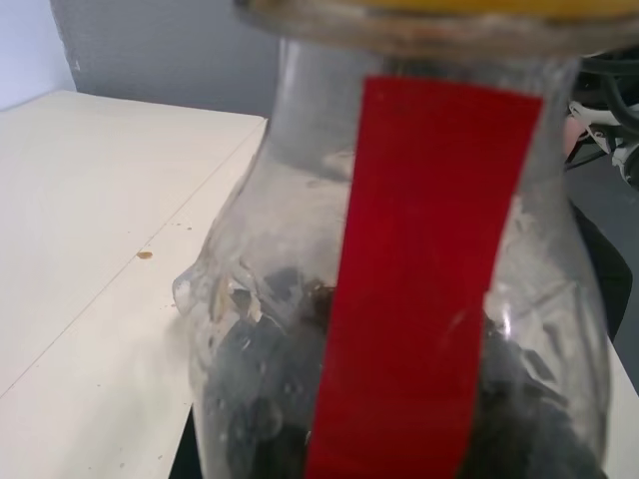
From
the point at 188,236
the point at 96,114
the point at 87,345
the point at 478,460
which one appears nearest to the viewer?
the point at 478,460

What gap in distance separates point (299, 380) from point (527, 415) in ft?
0.12

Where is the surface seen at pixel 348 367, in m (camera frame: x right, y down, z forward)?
(0.005, 0.020, 0.062)

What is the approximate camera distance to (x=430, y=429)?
0.06 meters

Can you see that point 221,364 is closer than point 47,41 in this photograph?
Yes

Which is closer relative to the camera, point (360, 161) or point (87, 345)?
point (360, 161)

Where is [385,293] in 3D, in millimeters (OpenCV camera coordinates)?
(10, 8, 61)

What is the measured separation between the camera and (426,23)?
0.12 m

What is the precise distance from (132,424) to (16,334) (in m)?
0.12

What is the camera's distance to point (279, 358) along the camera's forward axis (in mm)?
68

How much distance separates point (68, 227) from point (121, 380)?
205 millimetres

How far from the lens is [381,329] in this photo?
2.42 inches

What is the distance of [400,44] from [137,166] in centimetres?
44.1

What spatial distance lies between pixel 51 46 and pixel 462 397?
2.894 ft

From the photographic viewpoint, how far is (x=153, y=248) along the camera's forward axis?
0.35 meters

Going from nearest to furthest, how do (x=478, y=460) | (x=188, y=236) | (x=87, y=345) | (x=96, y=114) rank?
1. (x=478, y=460)
2. (x=87, y=345)
3. (x=188, y=236)
4. (x=96, y=114)

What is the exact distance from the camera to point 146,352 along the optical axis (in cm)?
25.6

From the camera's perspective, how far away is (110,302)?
29.1 cm

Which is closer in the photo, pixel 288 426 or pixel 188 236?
pixel 288 426

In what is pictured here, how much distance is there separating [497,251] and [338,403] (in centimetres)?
3.5

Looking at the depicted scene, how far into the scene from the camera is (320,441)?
62mm

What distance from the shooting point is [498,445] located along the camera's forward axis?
0.06 metres

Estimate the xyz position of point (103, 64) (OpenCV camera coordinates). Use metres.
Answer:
(-0.388, -0.318, 0.704)
